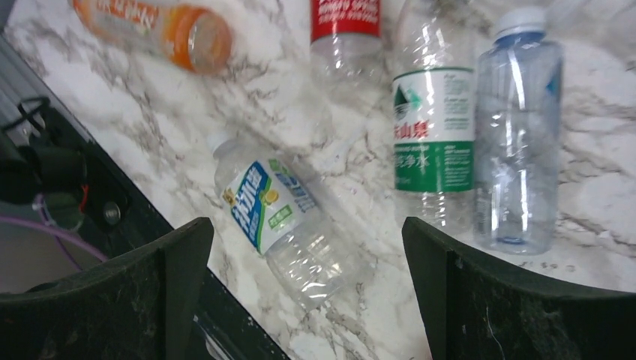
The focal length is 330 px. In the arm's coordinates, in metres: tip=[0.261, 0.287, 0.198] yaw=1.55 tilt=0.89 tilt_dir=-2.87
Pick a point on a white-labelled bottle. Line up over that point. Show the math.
White-labelled bottle: pixel (270, 205)
Spot straight below the gripper: (375, 193)
Offset right in the picture ≈ -0.081 m
Offset up in the picture ≈ -0.008 m
Picture right, in the arm's axes = (cos(yaw), sin(yaw)) = (cos(1.55), sin(1.55)) = (0.021, 1.000)
Picture up, in the arm's axes = (-sin(yaw), cos(yaw)) = (-1.000, 0.021)
Move = offset right · picture right + offset up · picture up = -0.081 · (0.021, 1.000) + (-0.008) · (-1.000, 0.021) = (0.006, -0.081) m
Goal = tip + move = (0.261, 0.287) + (0.006, -0.081) = (0.267, 0.206) m
Distance to move = √(0.006² + (-0.081)²) = 0.081 m
Lined up before moving (within 0.02 m)? 0.081 ≥ 0.02, so no
